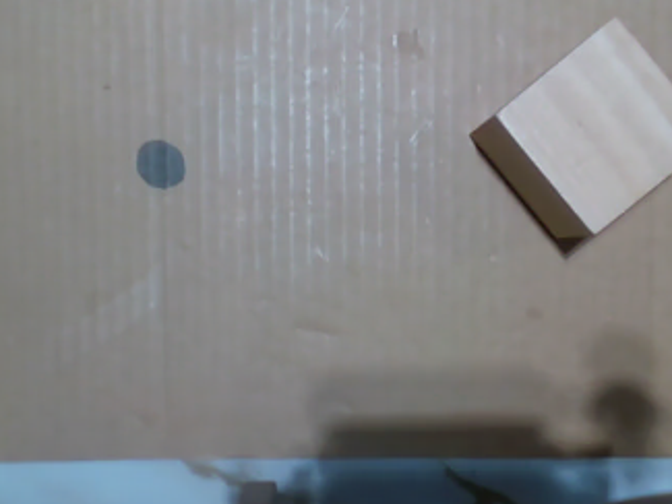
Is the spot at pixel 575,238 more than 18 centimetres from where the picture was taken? Yes
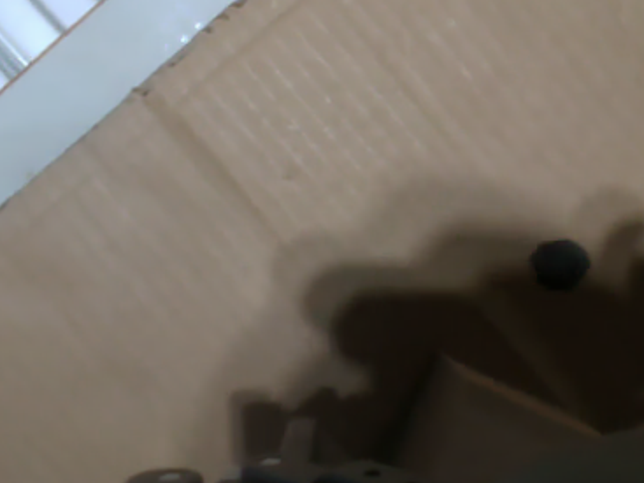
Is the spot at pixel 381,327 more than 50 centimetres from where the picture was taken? No
